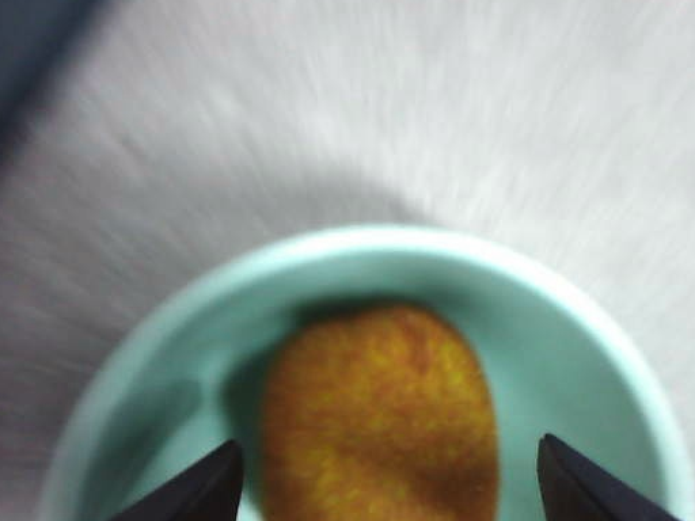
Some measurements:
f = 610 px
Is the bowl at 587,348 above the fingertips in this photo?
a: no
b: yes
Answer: b
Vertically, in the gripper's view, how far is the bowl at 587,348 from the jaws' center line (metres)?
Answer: 0.018 m up
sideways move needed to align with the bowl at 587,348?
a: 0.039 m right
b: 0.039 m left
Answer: a
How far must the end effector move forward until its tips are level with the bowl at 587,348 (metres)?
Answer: 0.011 m
